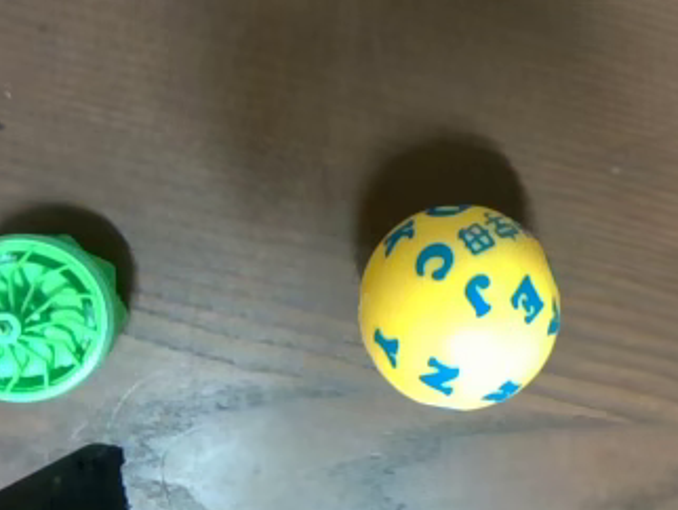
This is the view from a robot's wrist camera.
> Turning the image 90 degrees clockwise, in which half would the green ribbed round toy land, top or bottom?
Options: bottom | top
top
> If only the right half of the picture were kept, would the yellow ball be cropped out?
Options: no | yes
no
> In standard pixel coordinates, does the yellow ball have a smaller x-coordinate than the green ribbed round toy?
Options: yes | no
no
